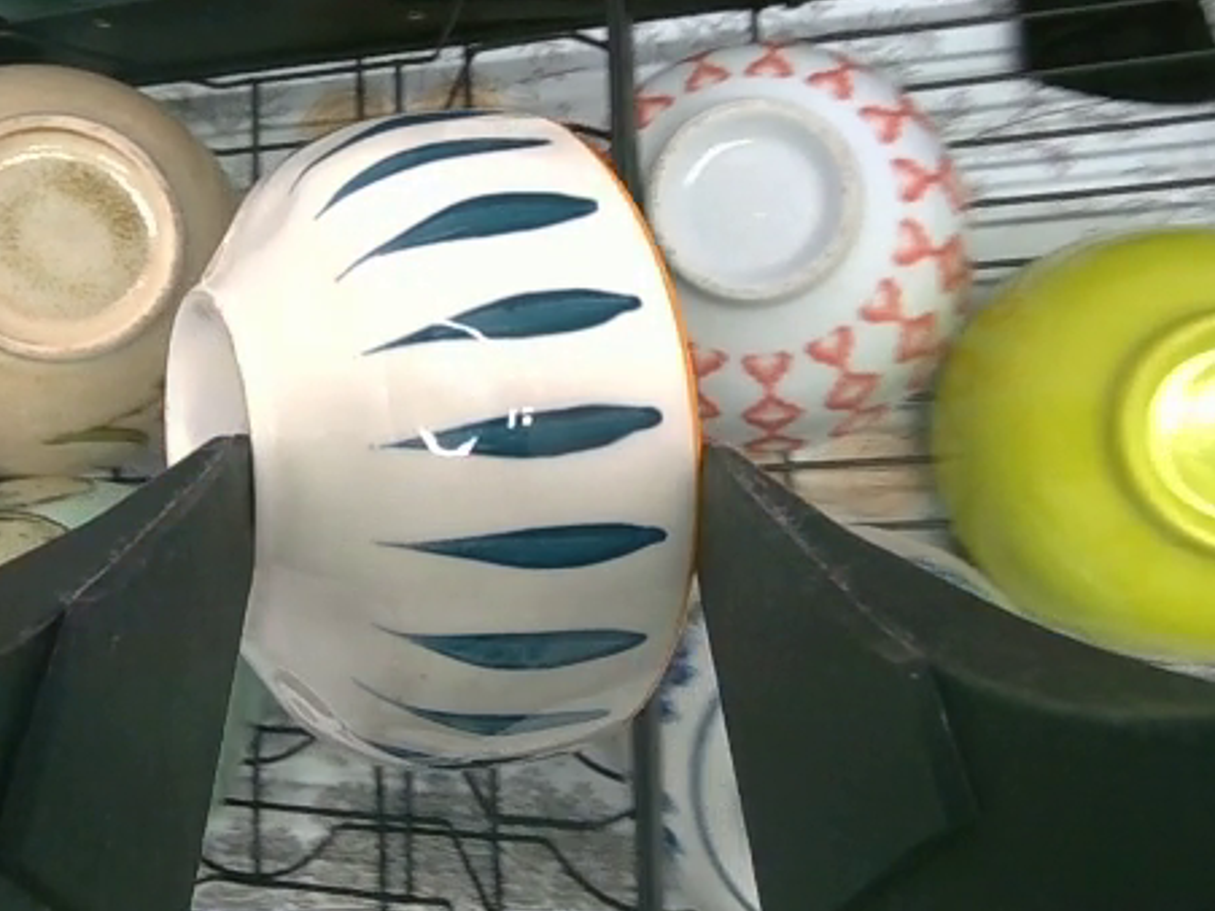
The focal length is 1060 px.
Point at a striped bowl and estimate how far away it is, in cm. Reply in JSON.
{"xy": [429, 316], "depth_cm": 13.4}
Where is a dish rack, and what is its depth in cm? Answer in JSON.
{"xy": [518, 869], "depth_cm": 32.3}
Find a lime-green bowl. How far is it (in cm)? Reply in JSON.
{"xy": [1154, 405], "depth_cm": 22.1}
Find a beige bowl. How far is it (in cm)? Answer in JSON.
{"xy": [22, 230], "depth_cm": 24.8}
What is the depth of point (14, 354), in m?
0.245
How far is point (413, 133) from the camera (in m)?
0.151
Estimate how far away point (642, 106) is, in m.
0.275
